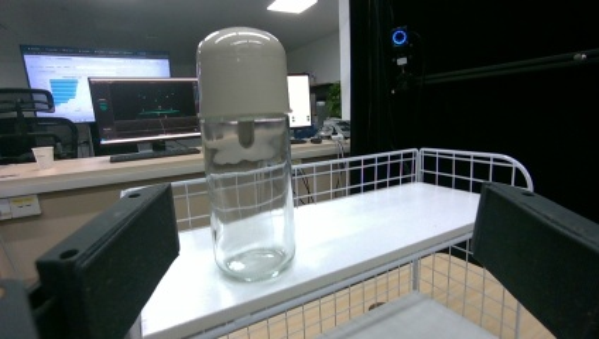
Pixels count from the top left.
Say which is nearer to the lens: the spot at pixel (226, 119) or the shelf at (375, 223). spot at pixel (226, 119)
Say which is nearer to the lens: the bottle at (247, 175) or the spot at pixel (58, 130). bottle at (247, 175)
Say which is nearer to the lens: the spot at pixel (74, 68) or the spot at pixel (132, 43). spot at pixel (74, 68)
